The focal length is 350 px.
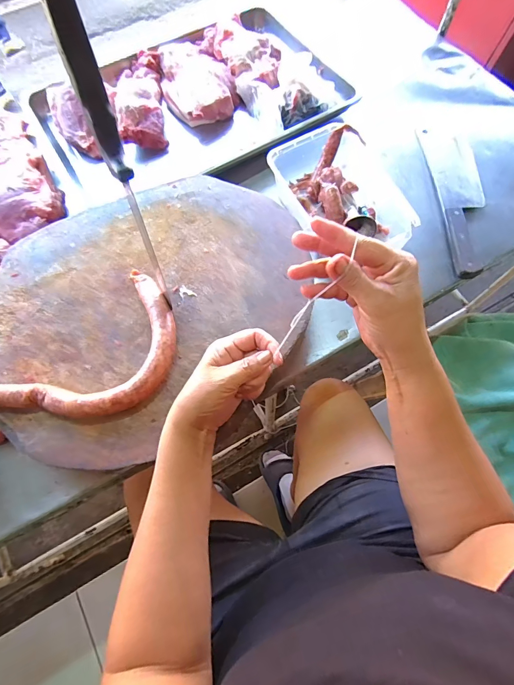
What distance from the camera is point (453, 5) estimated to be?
2.551ft

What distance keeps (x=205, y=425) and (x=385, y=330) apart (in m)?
0.197

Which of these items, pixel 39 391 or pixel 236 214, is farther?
pixel 236 214

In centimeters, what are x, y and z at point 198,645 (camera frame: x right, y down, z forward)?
(-5.3, 27.1, 31.5)

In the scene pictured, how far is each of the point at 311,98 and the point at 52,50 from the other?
2.328 metres

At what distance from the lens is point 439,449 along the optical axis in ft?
1.065

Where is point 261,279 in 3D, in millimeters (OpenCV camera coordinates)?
(6, -87, 486)

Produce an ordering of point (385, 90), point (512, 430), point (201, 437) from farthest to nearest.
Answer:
1. point (385, 90)
2. point (512, 430)
3. point (201, 437)

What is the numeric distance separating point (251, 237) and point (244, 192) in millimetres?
87

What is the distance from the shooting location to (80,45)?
246mm

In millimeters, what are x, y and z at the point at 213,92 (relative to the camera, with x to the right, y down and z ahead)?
(-84, -487, 688)

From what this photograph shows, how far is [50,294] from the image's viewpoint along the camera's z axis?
0.474 meters

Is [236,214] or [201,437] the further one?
[236,214]

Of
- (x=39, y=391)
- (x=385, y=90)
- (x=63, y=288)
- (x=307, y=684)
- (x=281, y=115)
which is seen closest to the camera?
(x=307, y=684)

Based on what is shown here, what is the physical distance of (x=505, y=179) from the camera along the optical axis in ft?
2.136

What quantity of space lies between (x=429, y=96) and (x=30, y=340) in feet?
2.982

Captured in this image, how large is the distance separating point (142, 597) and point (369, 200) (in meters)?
0.646

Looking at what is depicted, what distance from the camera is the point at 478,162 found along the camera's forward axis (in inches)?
25.98

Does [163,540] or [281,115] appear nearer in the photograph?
[163,540]

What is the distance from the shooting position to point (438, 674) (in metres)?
0.189

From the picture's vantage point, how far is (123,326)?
453 mm

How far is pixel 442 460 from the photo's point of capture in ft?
1.065

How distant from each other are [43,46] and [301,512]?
9.250 ft
